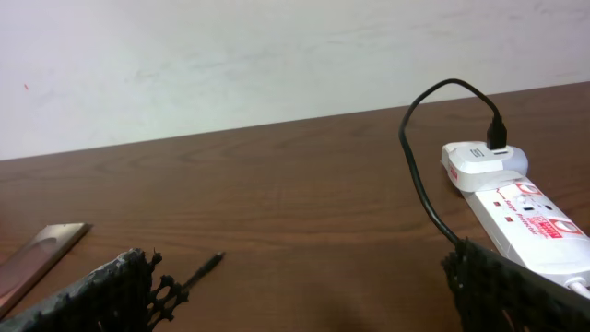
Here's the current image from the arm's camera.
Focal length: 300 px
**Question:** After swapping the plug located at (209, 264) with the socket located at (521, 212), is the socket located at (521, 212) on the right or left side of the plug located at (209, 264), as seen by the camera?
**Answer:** left

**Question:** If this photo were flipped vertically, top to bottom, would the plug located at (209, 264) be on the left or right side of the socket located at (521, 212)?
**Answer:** left

